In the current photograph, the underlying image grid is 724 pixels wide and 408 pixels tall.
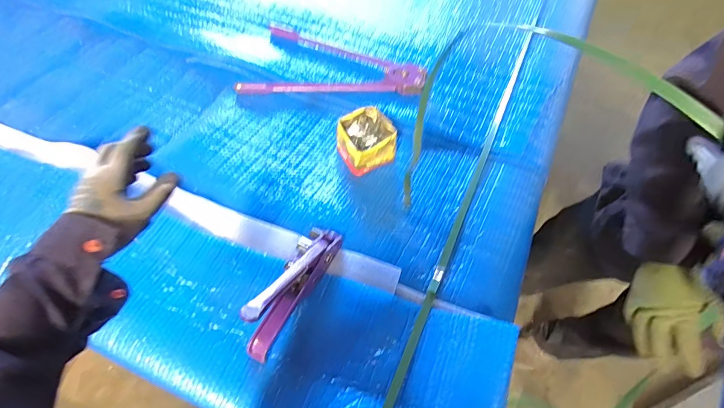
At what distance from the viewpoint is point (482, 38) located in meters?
1.06

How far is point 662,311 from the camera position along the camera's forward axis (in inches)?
20.56

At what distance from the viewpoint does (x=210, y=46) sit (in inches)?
39.12

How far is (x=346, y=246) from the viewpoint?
2.371ft

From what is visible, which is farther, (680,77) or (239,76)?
(239,76)

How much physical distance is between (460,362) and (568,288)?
1003 mm

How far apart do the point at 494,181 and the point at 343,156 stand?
13.41 inches

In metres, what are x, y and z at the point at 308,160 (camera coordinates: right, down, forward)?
(-0.125, -0.100, 0.849)

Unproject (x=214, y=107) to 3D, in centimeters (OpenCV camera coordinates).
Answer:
(-36.8, -24.2, 91.7)

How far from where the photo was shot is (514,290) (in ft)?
2.28

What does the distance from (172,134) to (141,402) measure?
921mm

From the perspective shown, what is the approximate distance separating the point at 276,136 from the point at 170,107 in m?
0.28

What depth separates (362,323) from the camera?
64.6 centimetres

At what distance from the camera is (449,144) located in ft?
2.85

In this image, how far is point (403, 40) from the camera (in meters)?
1.04

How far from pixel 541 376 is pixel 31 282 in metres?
1.39

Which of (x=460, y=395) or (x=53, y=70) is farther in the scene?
(x=53, y=70)

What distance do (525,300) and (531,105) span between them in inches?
29.01

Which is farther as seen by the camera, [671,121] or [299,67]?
[299,67]

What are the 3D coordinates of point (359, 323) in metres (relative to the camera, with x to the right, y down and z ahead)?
(-0.004, 0.209, 0.646)

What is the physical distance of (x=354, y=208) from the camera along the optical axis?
779mm

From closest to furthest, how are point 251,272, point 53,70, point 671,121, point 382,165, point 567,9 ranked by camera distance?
1. point 671,121
2. point 251,272
3. point 382,165
4. point 53,70
5. point 567,9

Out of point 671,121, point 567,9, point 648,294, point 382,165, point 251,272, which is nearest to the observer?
point 671,121
